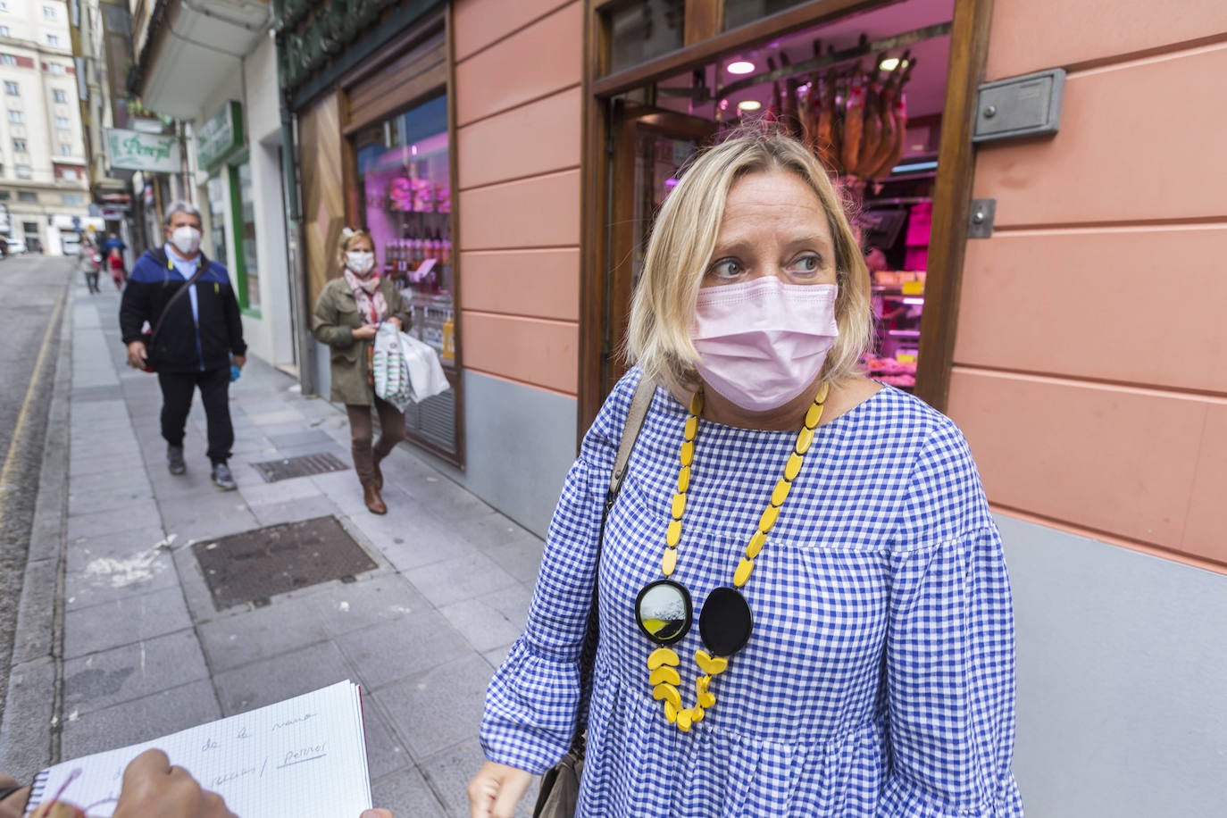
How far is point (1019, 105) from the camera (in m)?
1.931
